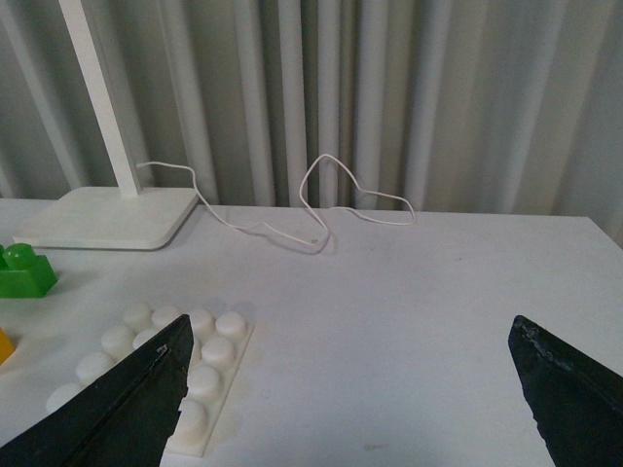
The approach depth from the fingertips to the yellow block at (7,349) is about 6.8 inches.
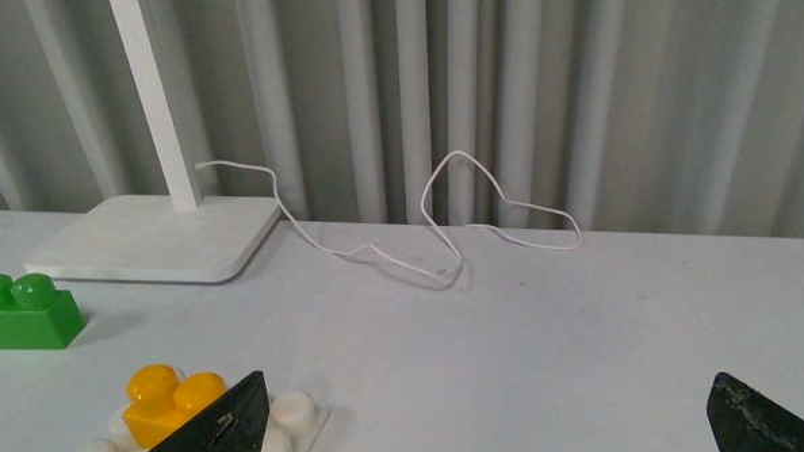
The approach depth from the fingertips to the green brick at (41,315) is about 9.9 inches.
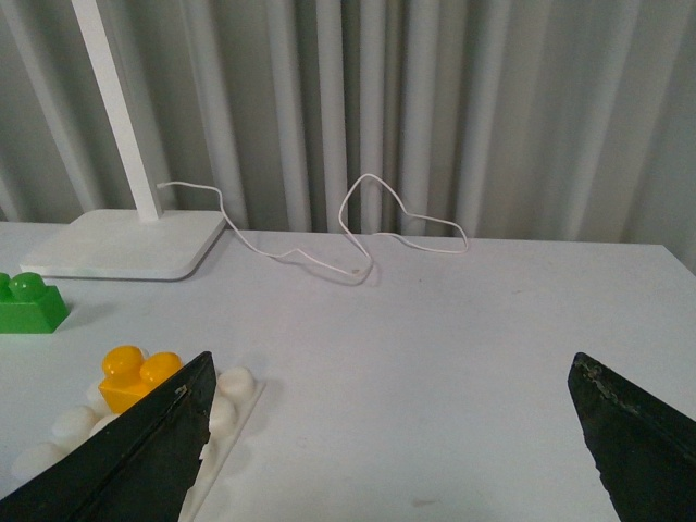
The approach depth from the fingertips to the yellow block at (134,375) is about 5.6 inches.
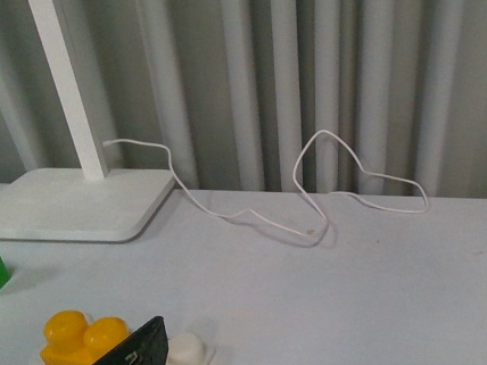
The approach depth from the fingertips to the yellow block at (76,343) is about 5.6 inches.
